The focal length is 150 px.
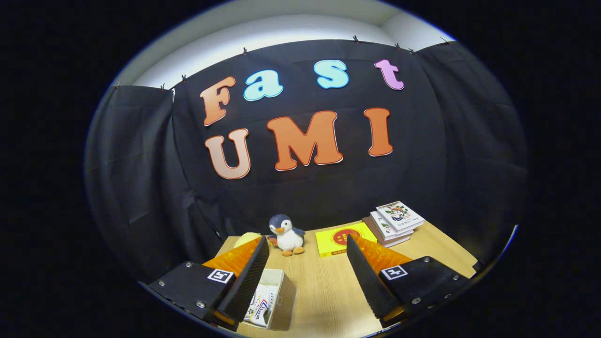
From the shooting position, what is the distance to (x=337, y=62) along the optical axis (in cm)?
65.2

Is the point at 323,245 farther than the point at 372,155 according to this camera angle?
No

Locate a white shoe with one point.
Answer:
(260, 305)

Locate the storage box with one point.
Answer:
[281,300]

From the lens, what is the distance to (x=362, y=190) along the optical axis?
82.9cm

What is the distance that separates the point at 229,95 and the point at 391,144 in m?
1.016

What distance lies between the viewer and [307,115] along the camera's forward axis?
0.743 m

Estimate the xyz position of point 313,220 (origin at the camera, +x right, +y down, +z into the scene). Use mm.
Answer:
(50, 308, 883)

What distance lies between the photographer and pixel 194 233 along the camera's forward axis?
79.3 centimetres

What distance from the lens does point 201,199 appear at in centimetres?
88.6

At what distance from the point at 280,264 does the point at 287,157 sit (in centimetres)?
60.0

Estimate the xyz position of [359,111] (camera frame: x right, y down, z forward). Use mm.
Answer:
(288, -389, 725)

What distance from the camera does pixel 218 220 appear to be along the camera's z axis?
3.048ft

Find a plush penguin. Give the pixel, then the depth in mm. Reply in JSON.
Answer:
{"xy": [286, 234], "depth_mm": 615}

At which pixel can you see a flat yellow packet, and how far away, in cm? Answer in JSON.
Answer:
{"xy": [340, 238], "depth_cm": 63.4}

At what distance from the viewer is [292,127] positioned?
759mm

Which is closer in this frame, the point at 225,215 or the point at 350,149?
the point at 350,149

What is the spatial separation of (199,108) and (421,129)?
146.0 centimetres

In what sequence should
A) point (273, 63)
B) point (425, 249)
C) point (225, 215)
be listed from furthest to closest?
point (225, 215), point (273, 63), point (425, 249)

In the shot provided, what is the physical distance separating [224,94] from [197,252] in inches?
48.73

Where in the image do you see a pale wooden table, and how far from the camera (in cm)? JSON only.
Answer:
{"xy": [324, 286], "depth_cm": 40.2}

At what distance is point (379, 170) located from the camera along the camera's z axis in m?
0.800
